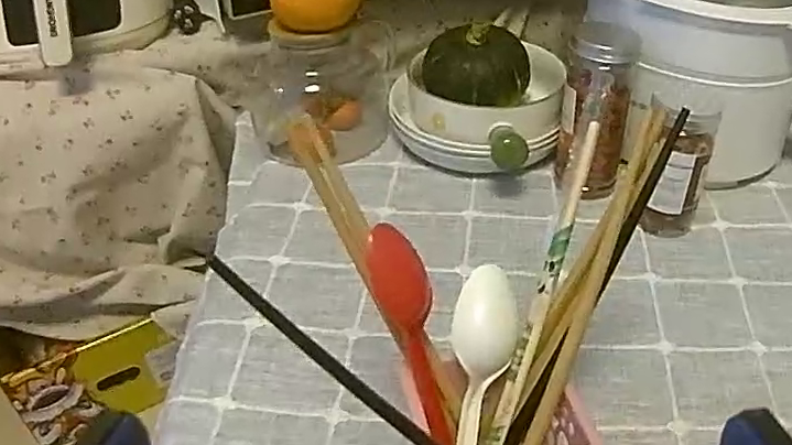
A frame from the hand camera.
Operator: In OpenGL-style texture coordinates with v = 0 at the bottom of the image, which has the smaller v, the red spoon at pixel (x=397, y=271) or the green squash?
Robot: the red spoon
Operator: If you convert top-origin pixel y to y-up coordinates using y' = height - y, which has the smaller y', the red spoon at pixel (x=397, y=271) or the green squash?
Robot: the red spoon
